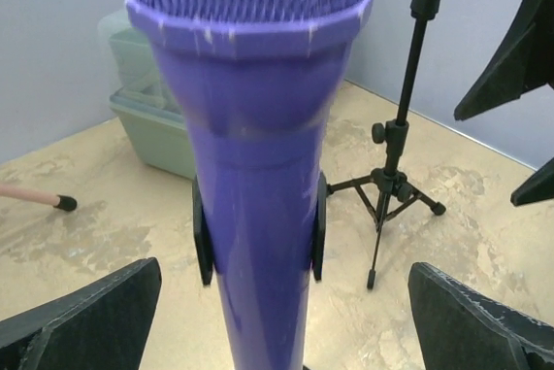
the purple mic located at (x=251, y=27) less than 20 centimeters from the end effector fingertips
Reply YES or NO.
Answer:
YES
